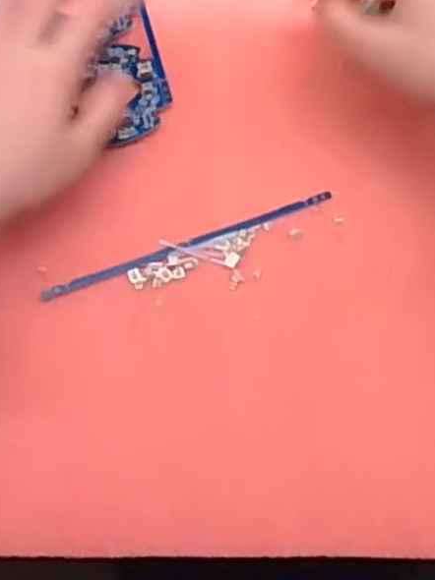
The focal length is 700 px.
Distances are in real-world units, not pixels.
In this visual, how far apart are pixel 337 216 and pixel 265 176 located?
0.152ft

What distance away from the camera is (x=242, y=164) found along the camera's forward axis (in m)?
0.403

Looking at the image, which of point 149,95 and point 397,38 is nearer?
point 397,38

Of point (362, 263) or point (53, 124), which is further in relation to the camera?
point (362, 263)

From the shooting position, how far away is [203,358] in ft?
1.228

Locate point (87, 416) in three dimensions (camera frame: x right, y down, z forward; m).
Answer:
(-0.067, 0.065, 0.362)

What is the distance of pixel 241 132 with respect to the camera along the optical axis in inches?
15.88

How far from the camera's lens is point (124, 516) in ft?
1.155

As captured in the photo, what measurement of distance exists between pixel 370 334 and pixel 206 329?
8.6 centimetres

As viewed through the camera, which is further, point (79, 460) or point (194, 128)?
point (194, 128)

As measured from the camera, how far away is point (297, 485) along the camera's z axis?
36.1cm

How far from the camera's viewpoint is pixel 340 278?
38.5 cm

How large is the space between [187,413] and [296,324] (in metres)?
0.074

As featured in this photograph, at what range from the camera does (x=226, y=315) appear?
1.242 feet

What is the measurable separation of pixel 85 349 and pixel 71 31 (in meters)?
0.165

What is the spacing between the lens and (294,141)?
40.1 cm

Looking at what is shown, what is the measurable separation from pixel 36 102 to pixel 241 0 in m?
0.163

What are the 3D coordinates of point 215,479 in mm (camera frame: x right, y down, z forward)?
(-2, 94, 360)

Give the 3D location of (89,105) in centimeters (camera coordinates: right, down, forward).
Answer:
(-6.6, -9.5, 35.0)

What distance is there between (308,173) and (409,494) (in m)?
0.175

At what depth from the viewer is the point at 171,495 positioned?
1.169 feet
